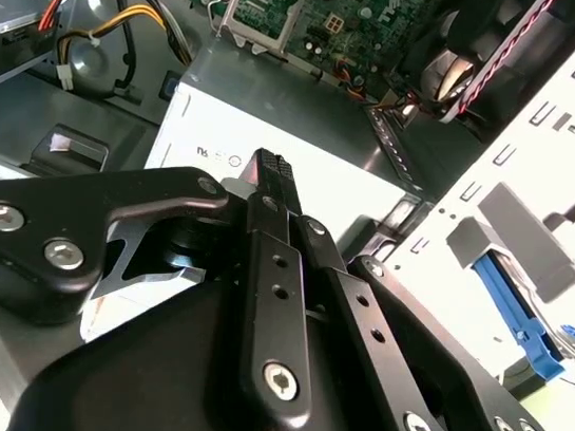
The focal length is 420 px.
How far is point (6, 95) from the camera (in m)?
0.305
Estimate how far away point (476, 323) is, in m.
0.491
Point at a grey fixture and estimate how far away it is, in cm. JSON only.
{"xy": [516, 231], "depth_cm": 33.2}
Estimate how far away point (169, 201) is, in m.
0.100
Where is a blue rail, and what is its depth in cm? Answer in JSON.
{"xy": [526, 322], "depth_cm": 31.7}
